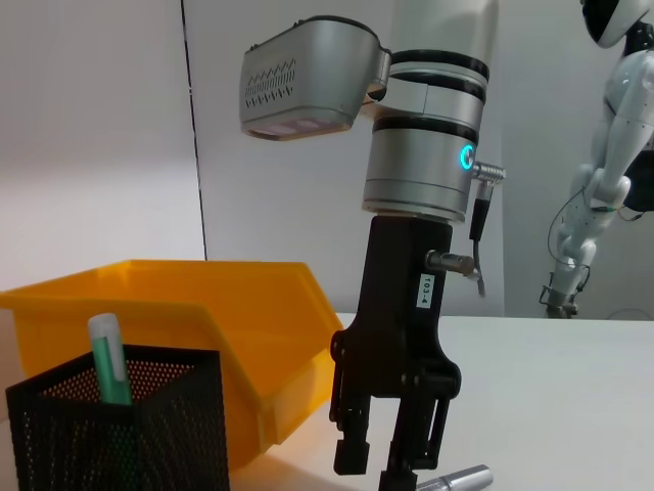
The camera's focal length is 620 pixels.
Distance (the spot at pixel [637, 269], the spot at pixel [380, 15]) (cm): 175.2
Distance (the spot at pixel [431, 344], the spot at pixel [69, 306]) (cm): 25.2
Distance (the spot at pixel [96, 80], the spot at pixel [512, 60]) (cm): 192.8
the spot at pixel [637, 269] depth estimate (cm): 215.0
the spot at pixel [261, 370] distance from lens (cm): 49.7
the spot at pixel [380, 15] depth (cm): 76.4
